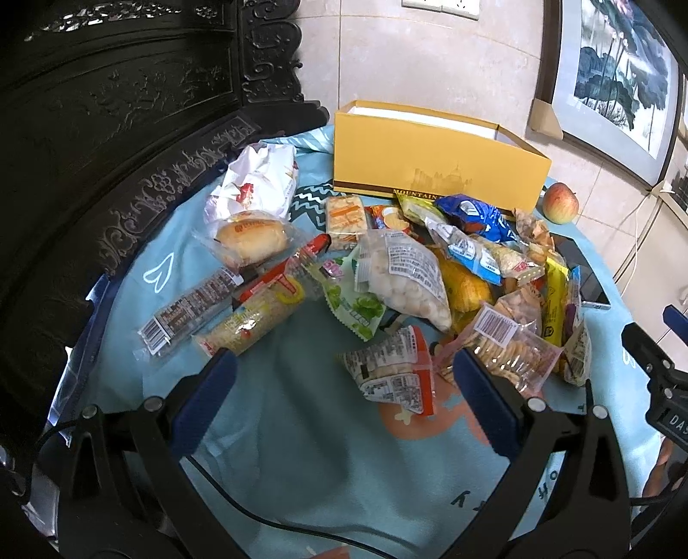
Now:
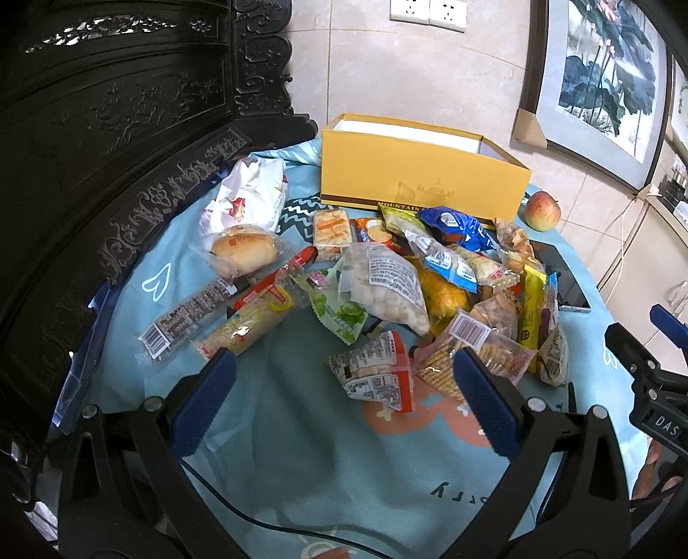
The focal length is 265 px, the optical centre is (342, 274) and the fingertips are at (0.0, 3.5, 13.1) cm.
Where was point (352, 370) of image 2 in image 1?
[370, 369]
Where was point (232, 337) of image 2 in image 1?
[237, 332]
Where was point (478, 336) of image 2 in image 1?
[505, 332]
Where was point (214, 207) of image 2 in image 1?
[220, 193]
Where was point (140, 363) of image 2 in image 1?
[138, 359]
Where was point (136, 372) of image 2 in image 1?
[134, 369]
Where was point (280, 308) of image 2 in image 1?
[290, 300]
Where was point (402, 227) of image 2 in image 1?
[421, 214]
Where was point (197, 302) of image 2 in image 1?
[200, 293]
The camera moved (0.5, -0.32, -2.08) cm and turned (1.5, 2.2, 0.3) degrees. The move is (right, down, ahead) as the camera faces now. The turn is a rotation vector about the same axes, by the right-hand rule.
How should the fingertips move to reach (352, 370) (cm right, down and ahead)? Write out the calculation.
Match in image 1: (370, 369)
Lens distortion: small
Without the rotation = (370, 369) rotated by (-1.5, -2.2, -0.3) degrees = (360, 376)
Disparity in x = 360 - 352 = 8 px, too small to triangulate
Estimated depth ≈ 19.3 cm
Right of the camera ≈ 0.7 cm
Down from the camera ≈ 7.3 cm
Offset = (right, down, depth) - fingertips = (0.7, 7.3, 19.3) - (0.0, 3.5, 13.1) = (0.7, 3.8, 6.2) cm
Is that point where the fingertips would close? no
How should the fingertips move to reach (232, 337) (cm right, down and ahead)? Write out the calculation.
Match in image 1: (237, 332)
Lens distortion: small
Without the rotation = (237, 332) rotated by (-1.5, -2.2, -0.3) degrees = (225, 341)
Disparity in x = 225 - 232 = -7 px, too small to triangulate
Estimated depth ≈ 20.7 cm
Right of the camera ≈ -9.4 cm
Down from the camera ≈ 5.4 cm
Offset = (right, down, depth) - fingertips = (-9.4, 5.4, 20.7) - (0.0, 3.5, 13.1) = (-9.4, 1.9, 7.6) cm
Is that point where the fingertips would close? no
